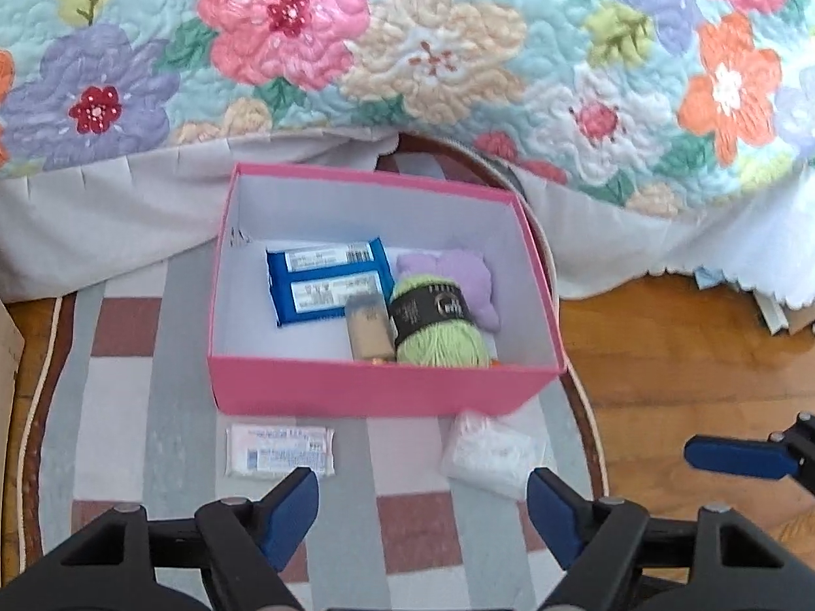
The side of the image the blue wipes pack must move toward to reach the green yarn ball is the right.
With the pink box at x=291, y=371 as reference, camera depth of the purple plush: farther.
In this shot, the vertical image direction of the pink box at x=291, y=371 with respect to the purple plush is down.
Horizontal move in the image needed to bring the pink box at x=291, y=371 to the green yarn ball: right.
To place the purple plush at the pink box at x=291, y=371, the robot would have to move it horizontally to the left in the image.
